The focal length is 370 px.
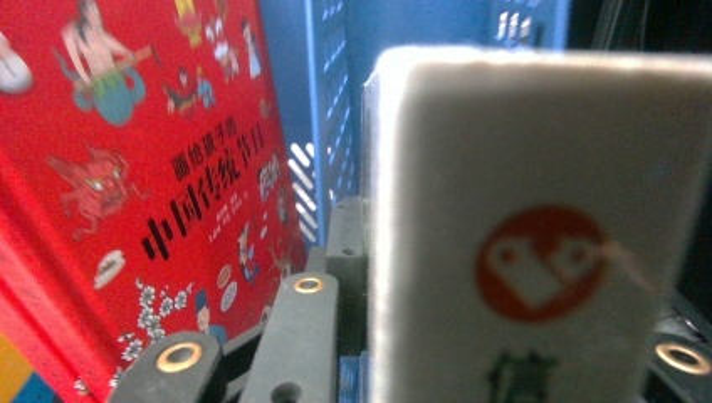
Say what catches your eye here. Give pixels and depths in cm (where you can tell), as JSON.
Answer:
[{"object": "pale book", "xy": [539, 227]}, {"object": "red book", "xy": [158, 168], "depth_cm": 13.2}, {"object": "rack", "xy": [324, 109]}]

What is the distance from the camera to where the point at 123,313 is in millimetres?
116

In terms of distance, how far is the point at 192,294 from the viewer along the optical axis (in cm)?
15.1

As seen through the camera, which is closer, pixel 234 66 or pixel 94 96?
pixel 94 96

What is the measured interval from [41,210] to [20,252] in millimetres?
11

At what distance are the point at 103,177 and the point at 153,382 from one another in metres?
0.080

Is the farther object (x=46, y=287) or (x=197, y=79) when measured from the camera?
(x=197, y=79)

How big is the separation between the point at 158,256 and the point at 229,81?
94 mm

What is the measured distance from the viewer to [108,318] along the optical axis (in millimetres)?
110

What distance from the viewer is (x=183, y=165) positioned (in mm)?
147

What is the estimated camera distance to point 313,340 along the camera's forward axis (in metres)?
0.060

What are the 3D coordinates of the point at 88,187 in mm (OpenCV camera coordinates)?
(-77, -4, 104)

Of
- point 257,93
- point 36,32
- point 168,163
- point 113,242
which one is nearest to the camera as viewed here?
point 36,32

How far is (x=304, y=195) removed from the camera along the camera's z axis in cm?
27.6

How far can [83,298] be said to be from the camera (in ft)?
0.335

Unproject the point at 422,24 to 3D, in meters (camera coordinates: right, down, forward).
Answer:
(0.040, -0.105, 0.216)

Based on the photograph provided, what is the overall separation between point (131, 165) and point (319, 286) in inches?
3.34

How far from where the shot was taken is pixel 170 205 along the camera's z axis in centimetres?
13.8
